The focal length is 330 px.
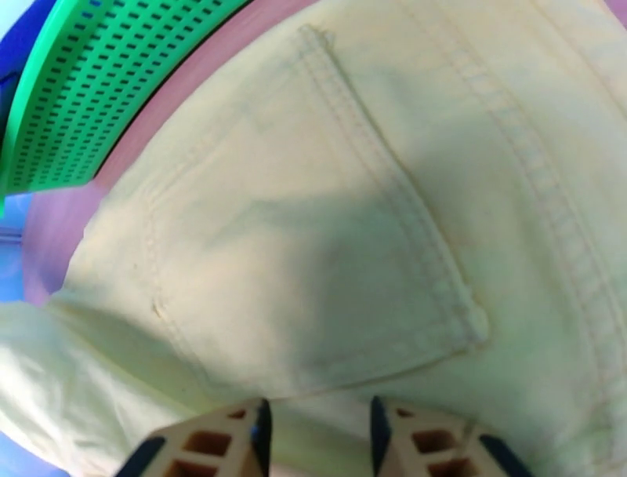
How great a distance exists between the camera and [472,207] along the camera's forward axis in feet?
0.29

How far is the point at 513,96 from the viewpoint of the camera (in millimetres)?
82

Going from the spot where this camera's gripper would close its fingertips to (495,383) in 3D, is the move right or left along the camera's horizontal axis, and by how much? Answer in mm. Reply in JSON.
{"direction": "right", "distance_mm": 48}

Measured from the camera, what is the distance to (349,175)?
10.4 centimetres

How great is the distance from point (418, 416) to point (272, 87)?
0.418 feet

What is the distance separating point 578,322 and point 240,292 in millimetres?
119

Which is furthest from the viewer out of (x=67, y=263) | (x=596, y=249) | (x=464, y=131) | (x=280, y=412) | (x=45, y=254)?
(x=45, y=254)

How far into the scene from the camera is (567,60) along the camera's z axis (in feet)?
0.23

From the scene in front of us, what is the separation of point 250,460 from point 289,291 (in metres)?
0.06

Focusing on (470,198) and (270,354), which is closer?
(470,198)

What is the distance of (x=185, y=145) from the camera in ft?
0.48

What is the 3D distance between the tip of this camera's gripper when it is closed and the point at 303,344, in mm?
26

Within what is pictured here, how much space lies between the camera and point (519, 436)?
0.07 metres

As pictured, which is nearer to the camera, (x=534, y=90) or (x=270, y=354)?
(x=534, y=90)

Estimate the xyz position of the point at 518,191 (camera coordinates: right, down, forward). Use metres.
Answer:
(0.057, -0.016, 0.082)

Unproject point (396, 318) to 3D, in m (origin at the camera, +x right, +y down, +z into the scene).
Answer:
(0.021, 0.021, 0.094)

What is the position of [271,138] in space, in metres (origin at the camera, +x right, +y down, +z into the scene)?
(-0.020, -0.041, 0.122)

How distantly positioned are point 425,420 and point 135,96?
0.22 meters

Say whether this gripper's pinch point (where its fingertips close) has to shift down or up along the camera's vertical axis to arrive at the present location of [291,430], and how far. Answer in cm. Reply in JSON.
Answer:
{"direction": "down", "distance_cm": 2.0}

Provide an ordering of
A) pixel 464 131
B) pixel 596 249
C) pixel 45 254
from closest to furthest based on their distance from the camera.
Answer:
pixel 596 249 < pixel 464 131 < pixel 45 254

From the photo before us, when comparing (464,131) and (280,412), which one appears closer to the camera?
(464,131)

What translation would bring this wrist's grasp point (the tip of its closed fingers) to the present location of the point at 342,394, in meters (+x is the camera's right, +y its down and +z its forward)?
(0.004, 0.000, 0.012)

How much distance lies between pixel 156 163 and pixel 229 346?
106 millimetres

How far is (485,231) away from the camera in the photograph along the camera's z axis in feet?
0.28

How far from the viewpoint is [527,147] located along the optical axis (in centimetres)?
8.0

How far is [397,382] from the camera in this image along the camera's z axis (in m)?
0.09

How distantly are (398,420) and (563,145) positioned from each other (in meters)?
0.09
